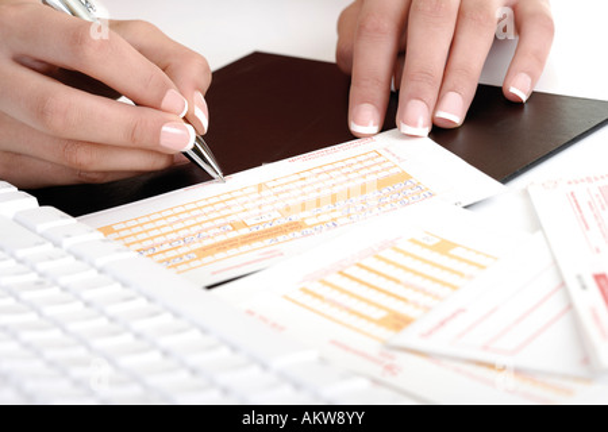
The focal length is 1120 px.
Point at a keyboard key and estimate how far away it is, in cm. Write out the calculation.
Position in the image: (102, 251)
Edge pixels: (70, 251), (135, 254)
Size in the image = √((135 − 70)² + (254 − 251)²) = 65 px
Real size ≈ 2.1 cm
Depth = focal length × real size / size in the image = 1120 × 2.1 / 65 = 36.2 cm
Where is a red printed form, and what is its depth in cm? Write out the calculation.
Position in the image: (288, 204)
Edge pixels: (110, 236), (487, 176)
Size in the image = √((487 − 110)² + (236 − 176)²) = 382 px
Real size ≈ 14.1 cm
Depth = focal length × real size / size in the image = 1120 × 14.1 / 382 = 41.3 cm
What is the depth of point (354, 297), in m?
0.35
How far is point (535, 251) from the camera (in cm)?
36.5
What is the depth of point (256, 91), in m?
0.54
